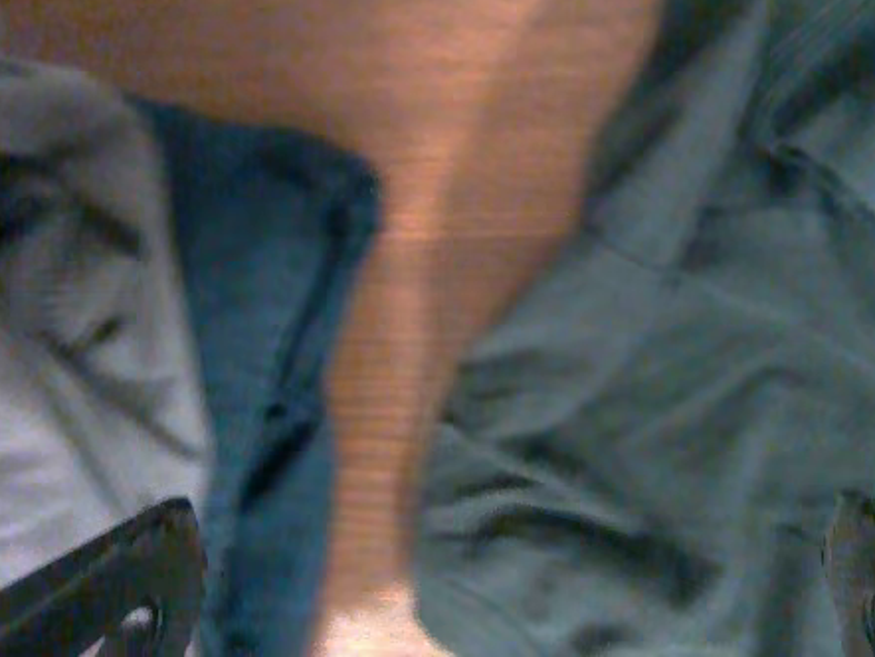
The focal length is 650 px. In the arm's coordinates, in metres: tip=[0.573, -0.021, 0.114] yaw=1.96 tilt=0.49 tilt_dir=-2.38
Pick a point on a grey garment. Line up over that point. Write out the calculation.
Grey garment: at (830, 313)
Where the gripper would land: (585, 405)
Error right in the image ≈ 0.075 m
Error up in the image ≈ 0.031 m
Image right, in the arm's axes = (cos(yaw), sin(yaw)) = (cos(1.96), sin(1.96)) = (-0.379, 0.925)
Image up, in the arm's axes = (-sin(yaw), cos(yaw)) = (-0.925, -0.379)
Move = error right × image right + error up × image up = 0.075 × (-0.379, 0.925) + 0.031 × (-0.925, -0.379) = (-0.057, 0.058) m
Target = tip + move = (0.573, -0.021) + (-0.057, 0.058) = (0.516, 0.037) m
Length of the move = √((-0.057)² + 0.058²) = 0.081 m
Lined up before moving (within 0.02 m)? 0.081 ≥ 0.02, so no
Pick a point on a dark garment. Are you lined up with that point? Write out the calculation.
Dark garment: at (272, 192)
Where the gripper would land: (585, 405)
Error right in the image ≈ -0.088 m
Error up in the image ≈ 0.065 m
Image right, in the arm's axes = (cos(yaw), sin(yaw)) = (cos(1.96), sin(1.96)) = (-0.379, 0.925)
Image up, in the arm's axes = (-sin(yaw), cos(yaw)) = (-0.925, -0.379)
Move = error right × image right + error up × image up = -0.088 × (-0.379, 0.925) + 0.065 × (-0.925, -0.379) = (-0.027, -0.106) m
Target = tip + move = (0.573, -0.021) + (-0.027, -0.106) = (0.546, -0.127) m
Length of the move = √((-0.027)² + (-0.106)²) = 0.109 m
Lined up (within 0.02 m)? 0.109 ≥ 0.02, so no
